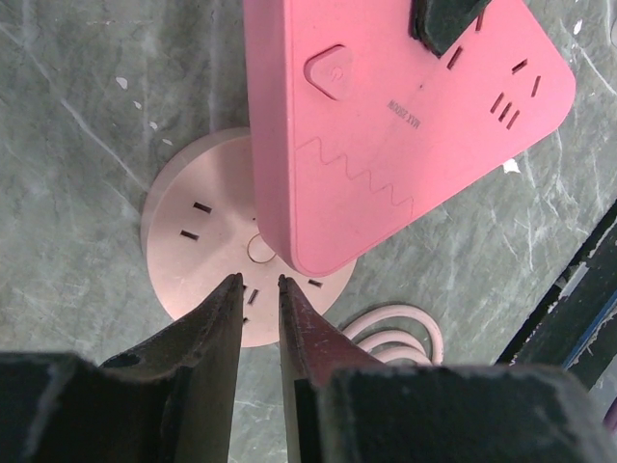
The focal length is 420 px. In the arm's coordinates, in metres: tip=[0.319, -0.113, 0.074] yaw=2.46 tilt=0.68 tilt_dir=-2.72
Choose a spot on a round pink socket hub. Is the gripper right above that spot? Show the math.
Round pink socket hub: pixel (202, 243)
Where the gripper would land: (235, 251)
Gap right in the picture ≈ -0.014 m
Gap up in the picture ≈ 0.005 m
Picture right, in the arm's axes = (cos(yaw), sin(yaw)) = (cos(2.46), sin(2.46)) = (-0.777, 0.630)
Picture up, in the arm's axes = (-sin(yaw), cos(yaw)) = (-0.630, -0.777)
Move = gap right × picture right + gap up × picture up = -0.014 × (-0.777, 0.630) + 0.005 × (-0.630, -0.777) = (0.008, -0.013) m
New position = tip + move = (0.319, -0.113) + (0.008, -0.013) = (0.327, -0.126) m
Distance to move = √(0.008² + (-0.013)²) = 0.015 m
Lined up (within 0.02 m)? 0.015 < 0.02, so yes
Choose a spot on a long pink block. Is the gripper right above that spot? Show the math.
Long pink block: pixel (388, 122)
Where the gripper would land: (235, 251)
Gap right in the picture ≈ 0.037 m
Gap up in the picture ≈ 0.056 m
Picture right, in the arm's axes = (cos(yaw), sin(yaw)) = (cos(2.46), sin(2.46)) = (-0.777, 0.630)
Picture up, in the arm's axes = (-sin(yaw), cos(yaw)) = (-0.630, -0.777)
Move = gap right × picture right + gap up × picture up = 0.037 × (-0.777, 0.630) + 0.056 × (-0.630, -0.777) = (-0.064, -0.020) m
New position = tip + move = (0.319, -0.113) + (-0.064, -0.020) = (0.255, -0.133) m
Distance to move = √((-0.064)² + (-0.020)²) = 0.067 m
Lined up (within 0.02 m)? 0.067 ≥ 0.02, so no
